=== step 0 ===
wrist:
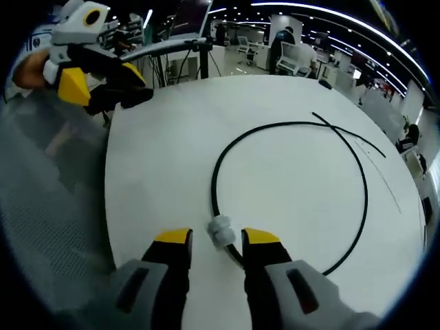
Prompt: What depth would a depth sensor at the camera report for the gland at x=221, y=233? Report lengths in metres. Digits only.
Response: 0.133

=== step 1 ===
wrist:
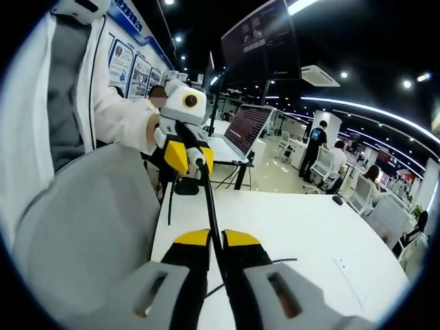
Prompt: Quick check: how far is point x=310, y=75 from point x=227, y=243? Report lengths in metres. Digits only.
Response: 3.661

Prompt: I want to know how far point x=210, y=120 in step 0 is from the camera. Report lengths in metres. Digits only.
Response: 0.272

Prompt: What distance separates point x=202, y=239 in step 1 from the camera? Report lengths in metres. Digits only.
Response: 0.090

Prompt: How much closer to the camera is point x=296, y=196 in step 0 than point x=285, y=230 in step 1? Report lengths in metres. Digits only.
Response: 0.276

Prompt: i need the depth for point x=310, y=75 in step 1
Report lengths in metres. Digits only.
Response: 2.310

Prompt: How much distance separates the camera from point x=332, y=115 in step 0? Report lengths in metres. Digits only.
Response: 0.348

